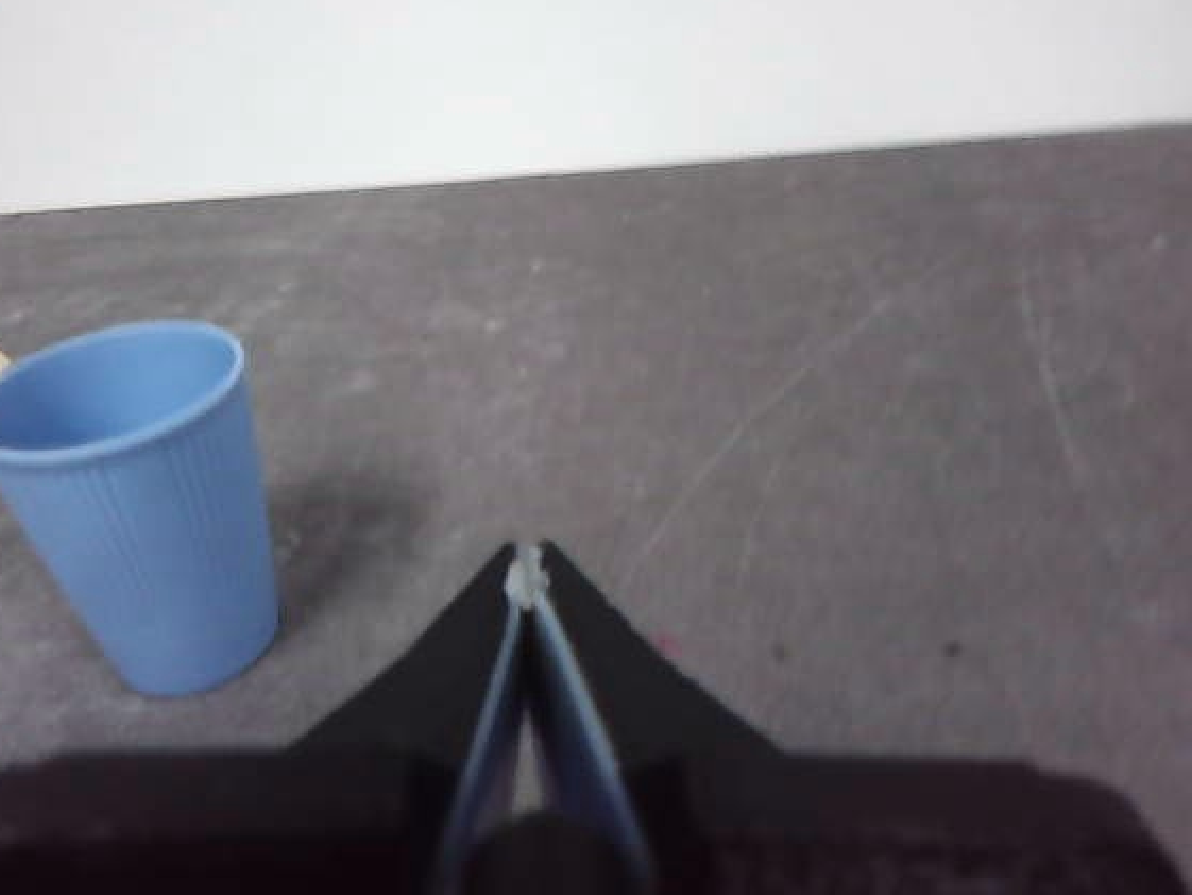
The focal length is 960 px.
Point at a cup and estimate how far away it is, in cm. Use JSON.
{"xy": [130, 500], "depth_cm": 25.9}
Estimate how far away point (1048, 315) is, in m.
0.468
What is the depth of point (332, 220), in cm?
73.0
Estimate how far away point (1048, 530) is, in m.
0.338
